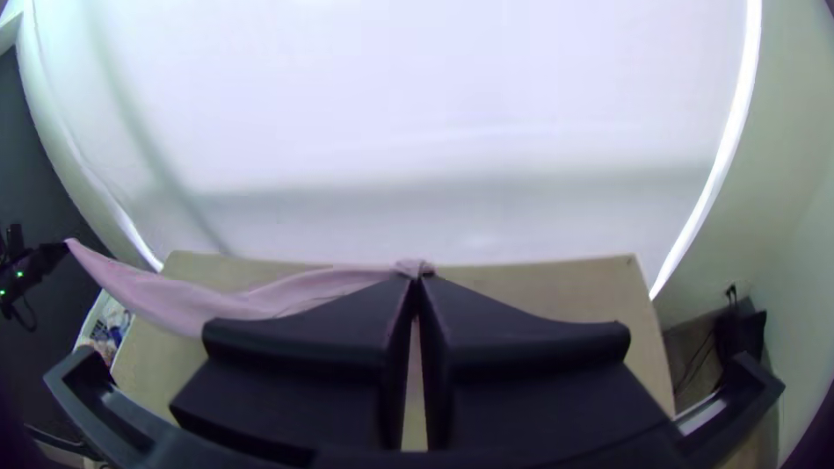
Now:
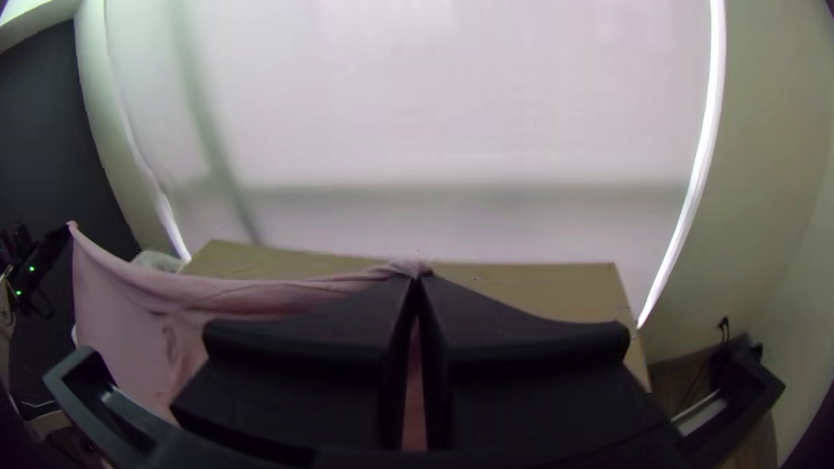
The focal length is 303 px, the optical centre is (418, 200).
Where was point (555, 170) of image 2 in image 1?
[565, 153]
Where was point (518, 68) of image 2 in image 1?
[517, 21]
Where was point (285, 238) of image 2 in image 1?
[248, 245]
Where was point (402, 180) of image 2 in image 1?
[369, 175]
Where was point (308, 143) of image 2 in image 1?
[249, 141]
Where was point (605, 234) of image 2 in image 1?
[618, 220]
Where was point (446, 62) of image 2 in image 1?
[414, 18]
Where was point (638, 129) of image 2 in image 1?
[666, 102]
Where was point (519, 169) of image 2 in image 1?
[520, 154]
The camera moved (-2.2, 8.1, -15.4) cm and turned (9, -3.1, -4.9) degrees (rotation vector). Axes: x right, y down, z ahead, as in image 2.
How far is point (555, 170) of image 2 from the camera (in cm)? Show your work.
Same point in image 1: (565, 153)
Lens distortion: too large to triangulate
Depth by eye ~ 61.3 cm
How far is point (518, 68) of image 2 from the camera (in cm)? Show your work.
Same point in image 1: (517, 21)
Lens distortion: too large to triangulate
Depth by eye ~ 51.6 cm
